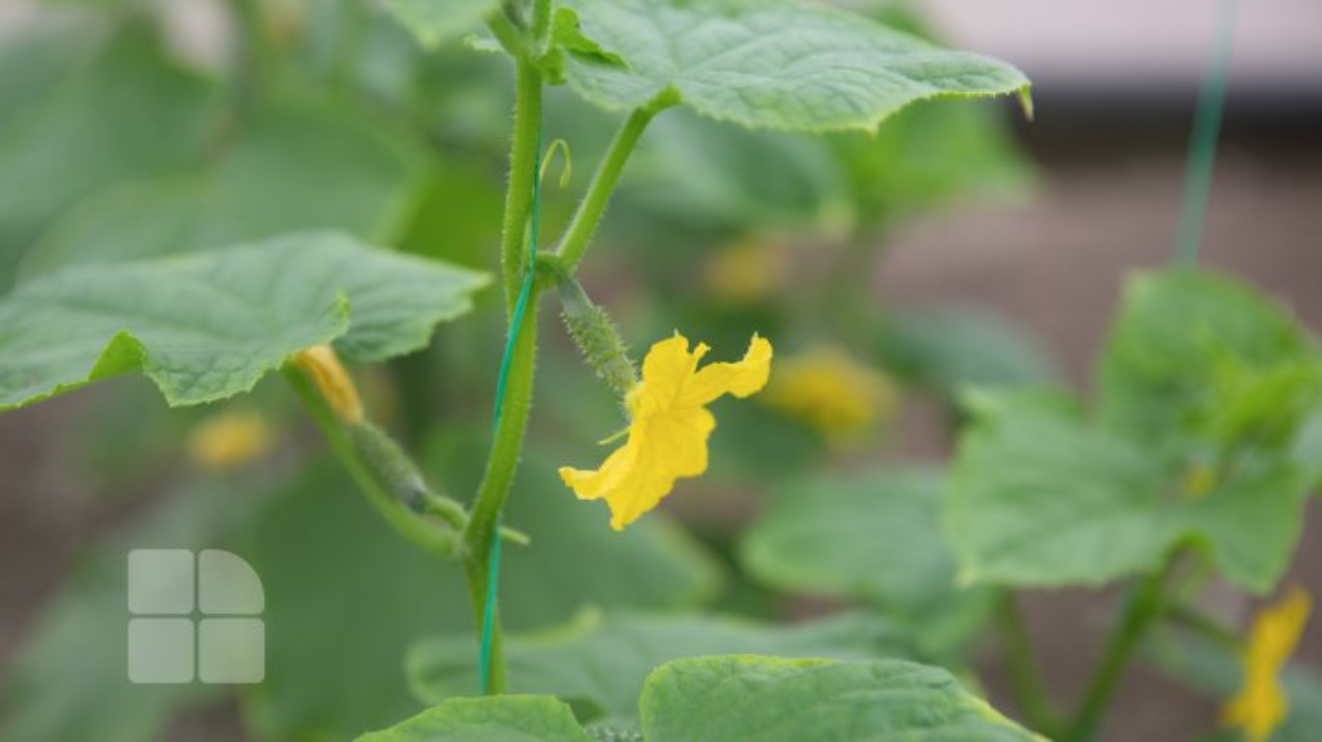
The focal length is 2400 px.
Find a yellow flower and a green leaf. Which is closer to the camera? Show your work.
Yellow flower: at (667, 425), depth: about 53.9 cm
Green leaf: at (632, 654), depth: about 68.7 cm
Comparison: 53.9 < 68.7
Closer to the camera: yellow flower
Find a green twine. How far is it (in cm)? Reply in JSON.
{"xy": [494, 423], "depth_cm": 60.4}
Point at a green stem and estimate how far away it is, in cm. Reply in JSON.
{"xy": [518, 360], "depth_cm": 57.3}
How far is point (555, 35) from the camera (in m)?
0.53
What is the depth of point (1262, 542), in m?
0.73
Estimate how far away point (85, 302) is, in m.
0.64
